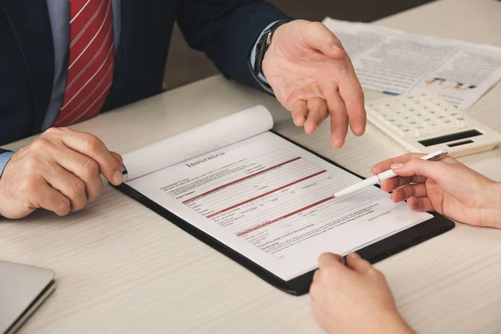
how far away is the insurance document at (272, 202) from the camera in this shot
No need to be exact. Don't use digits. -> one thousand thirty-four millimetres
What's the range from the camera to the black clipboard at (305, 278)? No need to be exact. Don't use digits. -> nine hundred twenty-four millimetres
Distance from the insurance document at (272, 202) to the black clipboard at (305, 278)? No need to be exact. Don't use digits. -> one hundred thirty-three millimetres
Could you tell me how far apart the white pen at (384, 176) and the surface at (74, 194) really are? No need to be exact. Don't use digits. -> three hundred thirty-two millimetres
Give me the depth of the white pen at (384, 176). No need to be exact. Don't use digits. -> one thousand twenty-five millimetres
